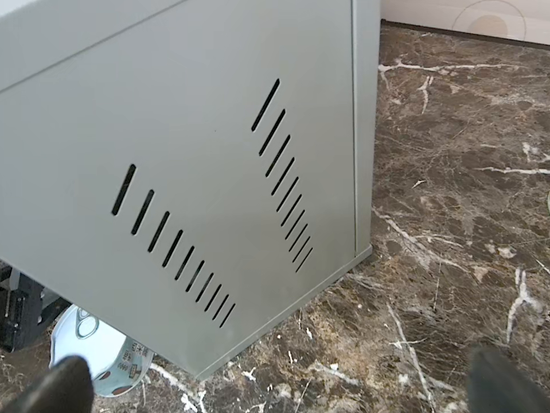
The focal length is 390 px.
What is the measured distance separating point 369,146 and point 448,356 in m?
0.210

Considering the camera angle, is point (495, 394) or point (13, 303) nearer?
point (495, 394)

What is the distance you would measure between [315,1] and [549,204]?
0.381 metres

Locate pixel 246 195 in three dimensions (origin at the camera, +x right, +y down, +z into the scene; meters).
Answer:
(-0.017, -0.008, 0.233)

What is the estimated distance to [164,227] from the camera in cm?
21.2

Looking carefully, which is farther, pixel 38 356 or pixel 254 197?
pixel 38 356

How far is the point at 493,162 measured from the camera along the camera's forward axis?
450 millimetres

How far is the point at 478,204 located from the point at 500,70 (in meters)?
0.213

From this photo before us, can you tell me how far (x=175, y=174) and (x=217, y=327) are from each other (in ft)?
0.593

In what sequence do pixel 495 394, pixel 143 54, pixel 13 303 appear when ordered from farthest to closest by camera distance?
pixel 13 303 → pixel 143 54 → pixel 495 394

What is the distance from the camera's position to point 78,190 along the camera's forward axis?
16.4 centimetres

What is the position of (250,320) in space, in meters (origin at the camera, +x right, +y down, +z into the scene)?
(-0.021, 0.093, 0.362)

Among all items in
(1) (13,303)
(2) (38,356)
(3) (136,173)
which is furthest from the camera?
(2) (38,356)

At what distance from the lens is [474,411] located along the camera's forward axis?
0.329ft

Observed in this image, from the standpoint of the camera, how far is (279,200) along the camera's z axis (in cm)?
25.6

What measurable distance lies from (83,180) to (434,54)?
544mm

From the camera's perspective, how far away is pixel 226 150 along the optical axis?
196mm

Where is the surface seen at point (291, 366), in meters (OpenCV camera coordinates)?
(0.016, 0.138, 0.388)

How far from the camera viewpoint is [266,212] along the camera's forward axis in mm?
257

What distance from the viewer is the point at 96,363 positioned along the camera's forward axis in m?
0.360

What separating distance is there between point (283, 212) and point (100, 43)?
0.547 feet

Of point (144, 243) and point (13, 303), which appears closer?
point (144, 243)

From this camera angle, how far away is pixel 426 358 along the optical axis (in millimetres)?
370
